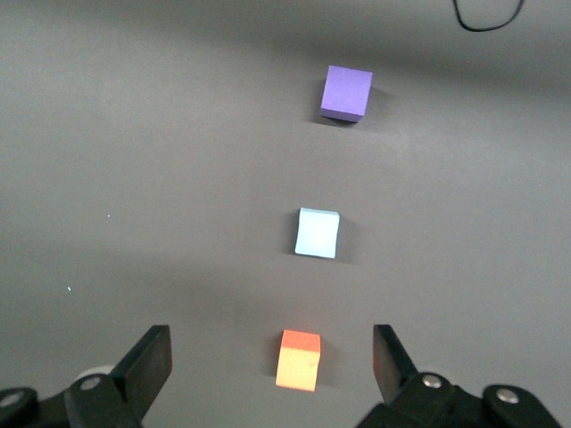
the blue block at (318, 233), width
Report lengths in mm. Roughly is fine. 61
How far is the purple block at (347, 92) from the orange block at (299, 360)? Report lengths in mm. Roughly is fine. 399
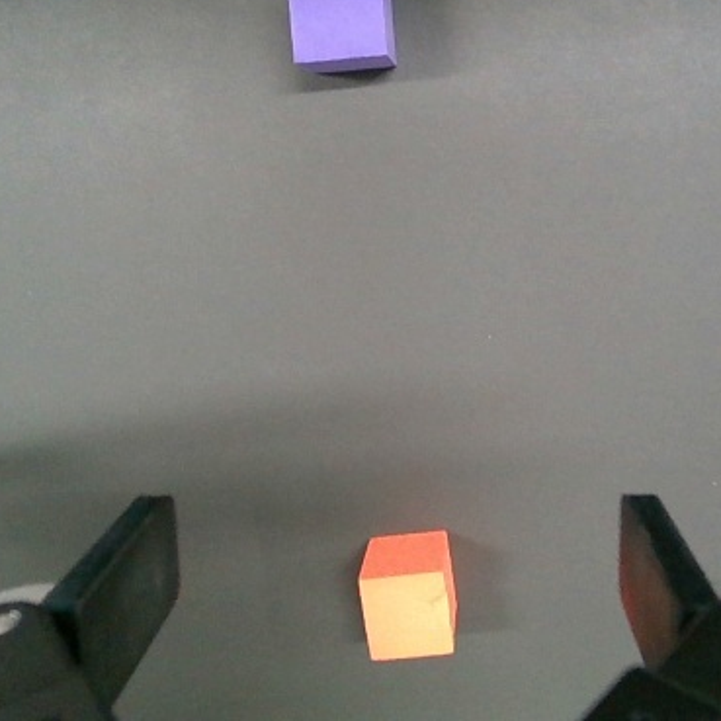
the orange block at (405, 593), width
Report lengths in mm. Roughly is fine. 67
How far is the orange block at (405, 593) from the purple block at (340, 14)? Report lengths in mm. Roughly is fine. 395
